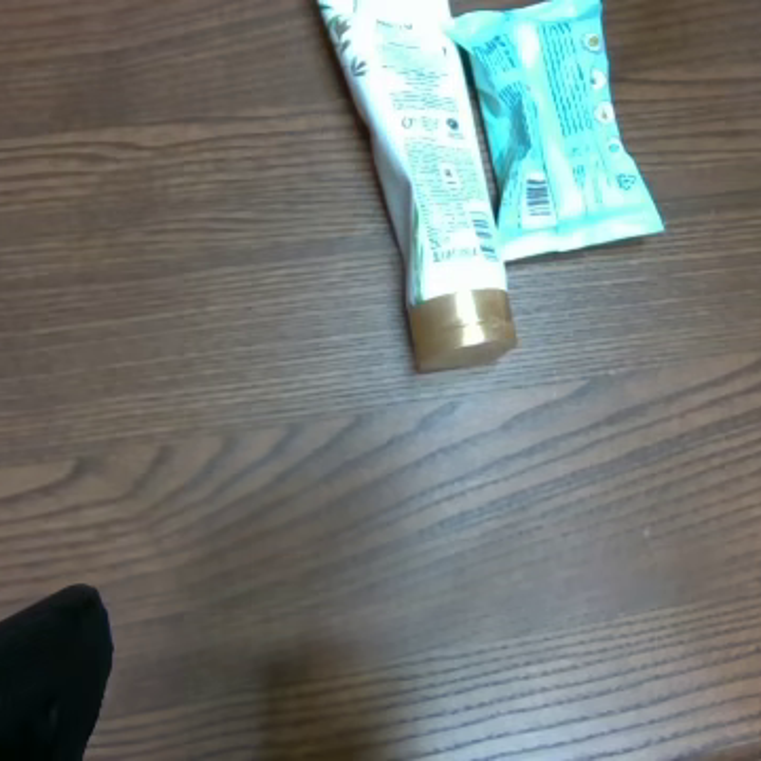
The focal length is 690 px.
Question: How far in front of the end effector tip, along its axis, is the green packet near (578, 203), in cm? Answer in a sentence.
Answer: Looking down the gripper's axis, the fingertips are behind the green packet near (578, 203) by 27.4 centimeters.

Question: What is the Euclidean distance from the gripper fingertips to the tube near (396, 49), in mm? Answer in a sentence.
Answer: The gap between the jaw tips and the tube near (396, 49) is about 306 millimeters.

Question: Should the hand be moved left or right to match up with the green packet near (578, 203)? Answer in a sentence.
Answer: Measured against the claw, the green packet near (578, 203) lies right.

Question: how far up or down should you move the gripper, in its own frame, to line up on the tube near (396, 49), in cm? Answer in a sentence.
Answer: In the tool frame, the vertical correction needed to align with the tube near (396, 49) is 7.1 centimeters up.

